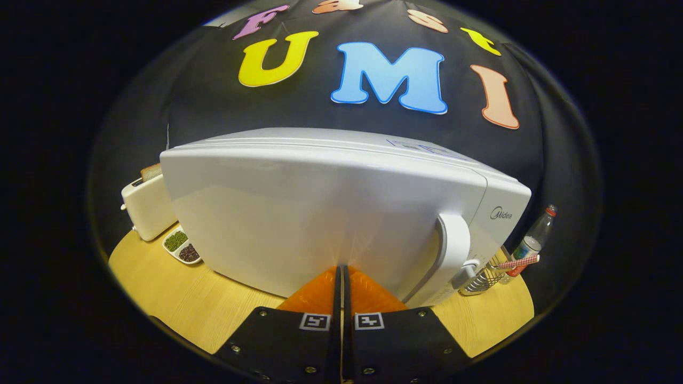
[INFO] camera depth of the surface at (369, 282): 11cm.
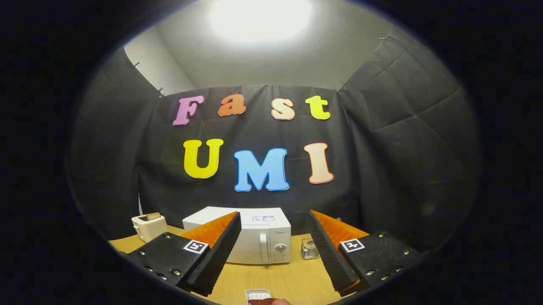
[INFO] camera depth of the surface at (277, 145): 93cm.
